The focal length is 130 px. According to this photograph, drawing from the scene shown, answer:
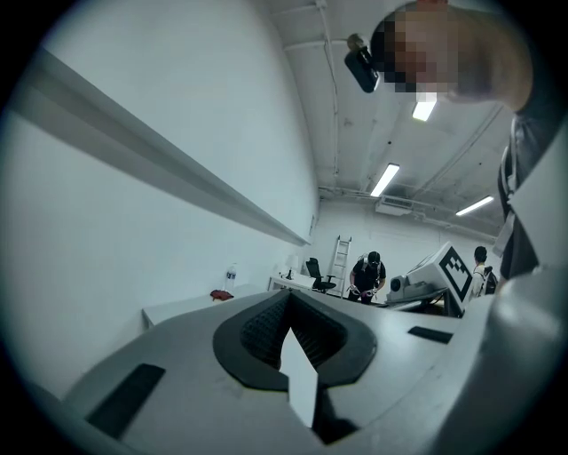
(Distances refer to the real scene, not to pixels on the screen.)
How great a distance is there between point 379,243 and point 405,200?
4.909ft

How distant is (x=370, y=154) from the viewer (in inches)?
83.56

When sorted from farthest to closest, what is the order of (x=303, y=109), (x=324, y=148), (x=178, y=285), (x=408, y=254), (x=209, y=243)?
1. (x=408, y=254)
2. (x=324, y=148)
3. (x=303, y=109)
4. (x=209, y=243)
5. (x=178, y=285)

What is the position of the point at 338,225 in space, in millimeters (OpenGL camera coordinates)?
(1692, 42, -4040)

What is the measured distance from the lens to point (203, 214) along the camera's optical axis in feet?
2.18

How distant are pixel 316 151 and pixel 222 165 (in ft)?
7.45

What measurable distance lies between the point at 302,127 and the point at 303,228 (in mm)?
1671

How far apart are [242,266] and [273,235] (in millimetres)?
622

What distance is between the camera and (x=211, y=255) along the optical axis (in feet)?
2.51

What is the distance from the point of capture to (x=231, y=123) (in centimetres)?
52.8

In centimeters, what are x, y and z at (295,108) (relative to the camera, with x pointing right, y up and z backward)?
(11.5, 131.3, -120.7)

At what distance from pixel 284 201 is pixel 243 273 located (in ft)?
2.64

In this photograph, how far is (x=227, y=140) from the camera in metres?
0.54

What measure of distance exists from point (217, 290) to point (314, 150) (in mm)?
2586

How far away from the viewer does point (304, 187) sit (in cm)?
213.6

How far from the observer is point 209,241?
0.73 m

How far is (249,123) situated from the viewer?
0.65m

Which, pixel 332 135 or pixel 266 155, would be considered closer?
pixel 266 155

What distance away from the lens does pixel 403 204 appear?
2.98 meters

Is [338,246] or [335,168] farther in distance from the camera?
[338,246]

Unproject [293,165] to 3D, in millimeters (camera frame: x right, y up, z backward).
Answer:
(97, 692, -1441)

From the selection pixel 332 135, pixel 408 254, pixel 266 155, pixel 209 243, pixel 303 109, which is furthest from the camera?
pixel 408 254
